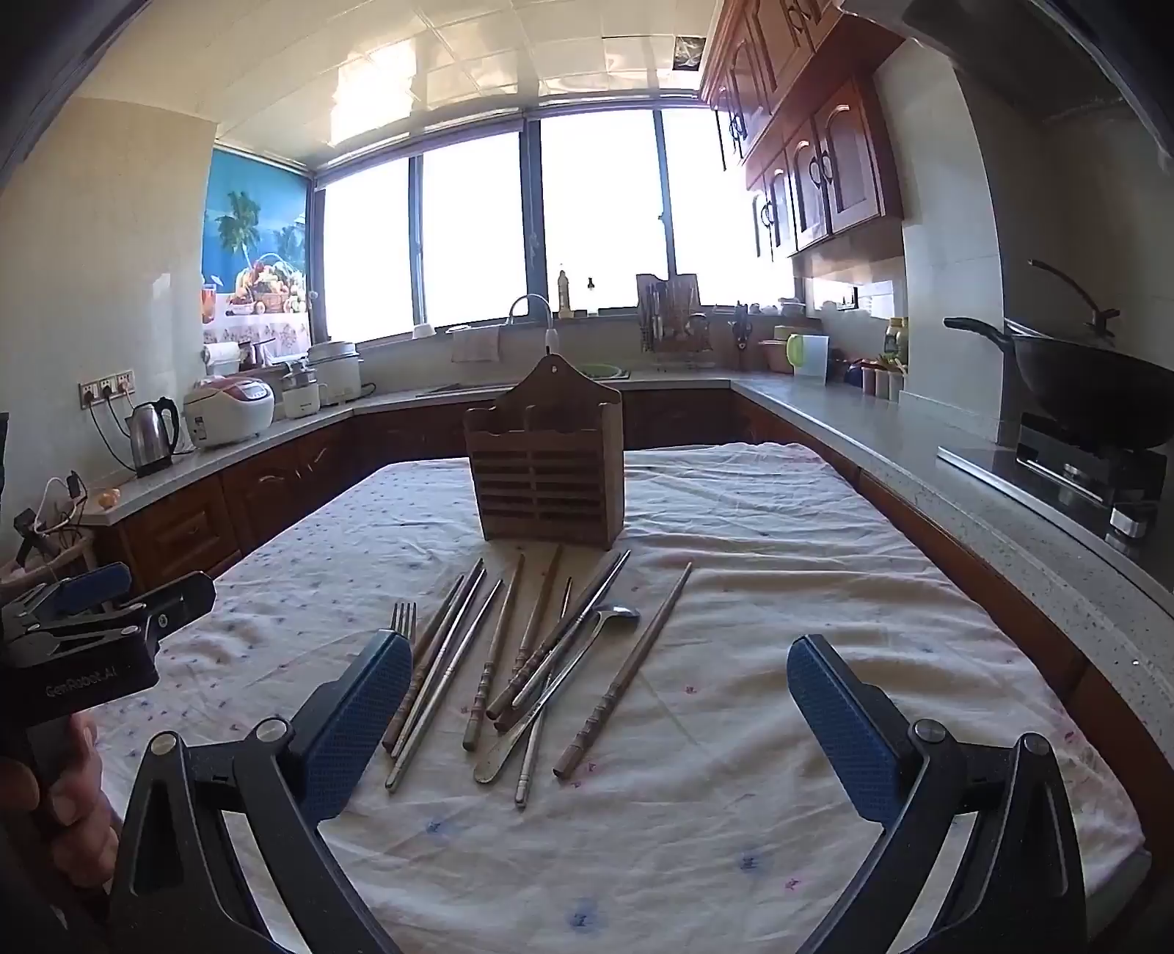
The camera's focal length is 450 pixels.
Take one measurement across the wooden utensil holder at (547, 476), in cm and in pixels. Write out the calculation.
Physical size ≈ 19.1 cm
Edge pixels: (542, 357), (545, 540)
Size in pixels = sqrt((545 - 542)^2 + (540 - 357)^2) = 183 px
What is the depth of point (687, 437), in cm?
149.7
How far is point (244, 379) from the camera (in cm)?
110.9
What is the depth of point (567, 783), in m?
0.190
